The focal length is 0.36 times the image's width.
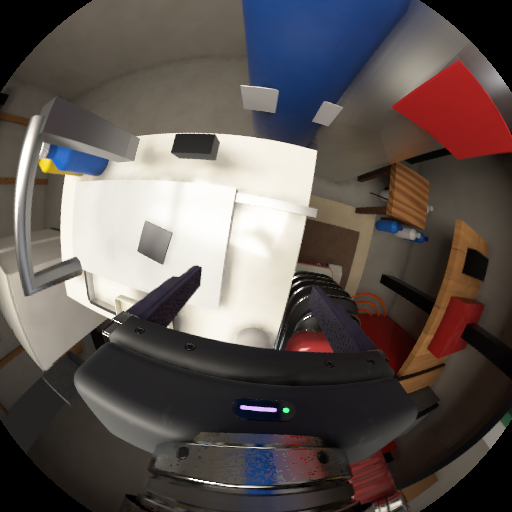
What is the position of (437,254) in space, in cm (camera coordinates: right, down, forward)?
(141.3, -1.2, 92.5)

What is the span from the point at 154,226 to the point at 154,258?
0.273 ft

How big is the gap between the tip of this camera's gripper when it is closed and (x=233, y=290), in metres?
0.296

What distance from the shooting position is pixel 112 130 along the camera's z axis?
224 mm

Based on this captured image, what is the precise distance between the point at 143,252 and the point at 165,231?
0.303 feet

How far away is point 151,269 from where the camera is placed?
440 mm

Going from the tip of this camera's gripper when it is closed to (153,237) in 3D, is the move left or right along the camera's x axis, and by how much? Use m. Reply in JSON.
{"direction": "left", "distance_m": 0.262}

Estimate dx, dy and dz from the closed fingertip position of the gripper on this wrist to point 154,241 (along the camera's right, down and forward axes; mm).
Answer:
(-260, -72, 212)

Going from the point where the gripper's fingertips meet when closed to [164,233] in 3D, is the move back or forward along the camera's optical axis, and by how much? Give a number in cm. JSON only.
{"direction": "forward", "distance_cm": 20.8}

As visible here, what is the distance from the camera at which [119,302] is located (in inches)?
16.08

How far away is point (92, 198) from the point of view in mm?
398

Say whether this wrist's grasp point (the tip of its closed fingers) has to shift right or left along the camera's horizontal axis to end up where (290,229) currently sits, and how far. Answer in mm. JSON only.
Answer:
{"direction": "right", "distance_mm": 86}

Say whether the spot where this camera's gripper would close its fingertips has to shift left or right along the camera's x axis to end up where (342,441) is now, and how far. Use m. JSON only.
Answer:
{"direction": "right", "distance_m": 0.025}

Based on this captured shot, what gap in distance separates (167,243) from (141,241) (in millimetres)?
83

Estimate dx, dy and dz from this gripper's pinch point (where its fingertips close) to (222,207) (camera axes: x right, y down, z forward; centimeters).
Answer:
(-7.7, -14.6, 19.9)

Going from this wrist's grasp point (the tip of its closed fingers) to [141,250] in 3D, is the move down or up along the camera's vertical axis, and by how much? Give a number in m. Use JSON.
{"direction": "up", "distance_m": 0.049}

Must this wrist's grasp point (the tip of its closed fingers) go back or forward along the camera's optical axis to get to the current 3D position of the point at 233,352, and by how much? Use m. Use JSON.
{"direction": "back", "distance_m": 0.139}

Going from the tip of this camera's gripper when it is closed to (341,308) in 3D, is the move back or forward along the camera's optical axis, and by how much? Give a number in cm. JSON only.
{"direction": "back", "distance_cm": 5.6}

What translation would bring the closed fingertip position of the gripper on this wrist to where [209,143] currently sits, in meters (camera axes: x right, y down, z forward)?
(-0.082, -0.233, 0.068)

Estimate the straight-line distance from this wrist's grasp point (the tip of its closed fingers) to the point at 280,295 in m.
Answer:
0.301
